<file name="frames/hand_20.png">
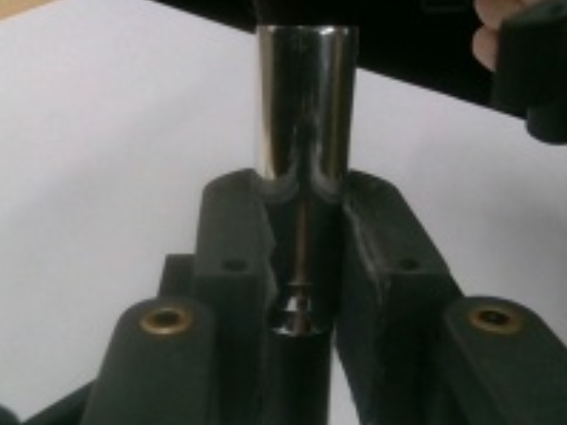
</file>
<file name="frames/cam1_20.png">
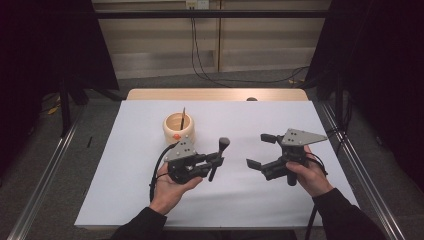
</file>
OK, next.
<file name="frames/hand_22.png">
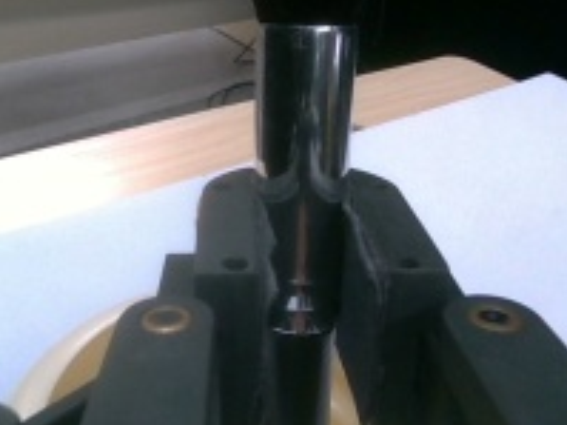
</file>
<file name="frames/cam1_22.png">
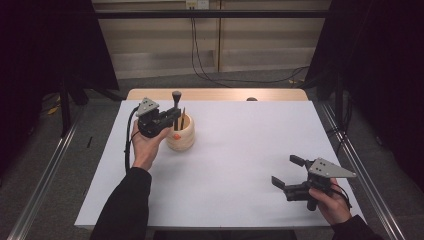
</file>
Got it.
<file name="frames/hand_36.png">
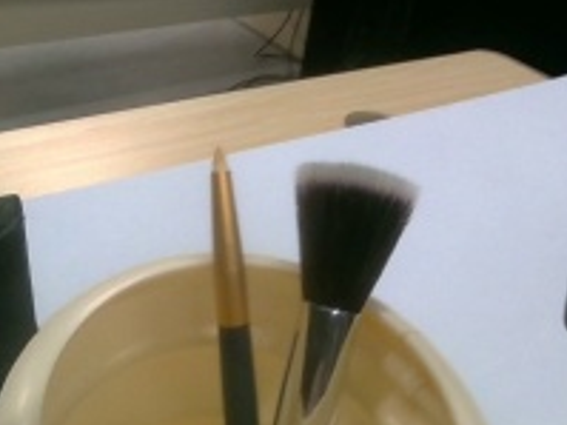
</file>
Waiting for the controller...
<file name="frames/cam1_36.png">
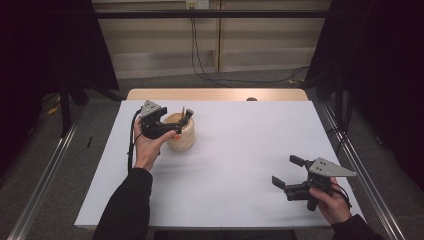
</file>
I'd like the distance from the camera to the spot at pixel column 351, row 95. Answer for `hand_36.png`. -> around 51.2 cm
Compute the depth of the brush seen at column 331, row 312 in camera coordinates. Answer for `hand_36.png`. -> around 13.3 cm
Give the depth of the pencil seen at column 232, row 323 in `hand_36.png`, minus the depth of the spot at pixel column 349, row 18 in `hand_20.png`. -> 5.8 cm
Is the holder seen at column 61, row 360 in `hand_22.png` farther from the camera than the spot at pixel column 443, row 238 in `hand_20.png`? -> no
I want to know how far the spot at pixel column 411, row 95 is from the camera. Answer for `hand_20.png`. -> around 50.0 cm
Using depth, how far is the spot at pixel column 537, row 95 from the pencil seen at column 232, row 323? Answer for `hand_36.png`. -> around 46.6 cm
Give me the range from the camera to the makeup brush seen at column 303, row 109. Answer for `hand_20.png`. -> around 8.4 cm
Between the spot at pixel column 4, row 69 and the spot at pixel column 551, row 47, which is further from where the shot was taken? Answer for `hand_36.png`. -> the spot at pixel column 4, row 69
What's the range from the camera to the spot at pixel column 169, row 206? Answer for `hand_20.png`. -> around 33.8 cm
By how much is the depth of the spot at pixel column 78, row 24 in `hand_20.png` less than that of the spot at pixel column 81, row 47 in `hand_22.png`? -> 97.7 cm
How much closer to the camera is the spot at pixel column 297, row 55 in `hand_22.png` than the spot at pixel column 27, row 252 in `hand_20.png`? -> 20.8 cm
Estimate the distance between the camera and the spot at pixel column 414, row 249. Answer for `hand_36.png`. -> around 32.9 cm
